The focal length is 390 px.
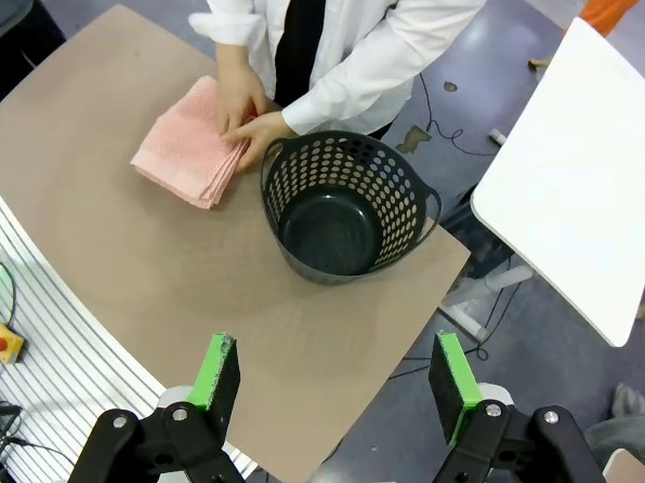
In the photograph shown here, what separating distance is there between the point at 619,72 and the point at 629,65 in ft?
0.485

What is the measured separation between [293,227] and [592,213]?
2.644 ft

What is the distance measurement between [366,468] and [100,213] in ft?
4.618

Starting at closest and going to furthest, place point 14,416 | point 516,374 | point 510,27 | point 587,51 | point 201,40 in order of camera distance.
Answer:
point 14,416 < point 587,51 < point 516,374 < point 201,40 < point 510,27

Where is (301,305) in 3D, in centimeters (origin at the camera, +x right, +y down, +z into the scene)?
(-3.9, 11.9, 72.3)

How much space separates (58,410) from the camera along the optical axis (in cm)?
71.4

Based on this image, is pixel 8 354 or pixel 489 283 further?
pixel 489 283

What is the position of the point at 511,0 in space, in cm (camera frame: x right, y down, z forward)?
(151.4, -193.8, 245.5)

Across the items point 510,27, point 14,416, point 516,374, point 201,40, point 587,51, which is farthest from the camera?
point 510,27

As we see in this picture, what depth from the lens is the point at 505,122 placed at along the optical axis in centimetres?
205.0

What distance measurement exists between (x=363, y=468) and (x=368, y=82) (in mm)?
1480

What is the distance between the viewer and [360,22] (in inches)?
22.77

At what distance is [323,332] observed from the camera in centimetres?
71.3

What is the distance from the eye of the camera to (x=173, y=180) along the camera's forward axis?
691 millimetres

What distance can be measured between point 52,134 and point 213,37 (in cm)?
47.8

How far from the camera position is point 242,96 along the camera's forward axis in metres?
0.692

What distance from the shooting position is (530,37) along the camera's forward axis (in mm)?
2345

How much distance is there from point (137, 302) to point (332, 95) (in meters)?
0.523

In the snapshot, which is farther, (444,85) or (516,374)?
(444,85)

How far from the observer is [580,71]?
106.4 cm

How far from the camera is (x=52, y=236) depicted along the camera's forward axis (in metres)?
0.696

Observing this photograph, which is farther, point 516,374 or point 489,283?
point 516,374

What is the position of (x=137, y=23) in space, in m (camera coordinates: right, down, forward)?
(-0.511, -0.609, 0.884)
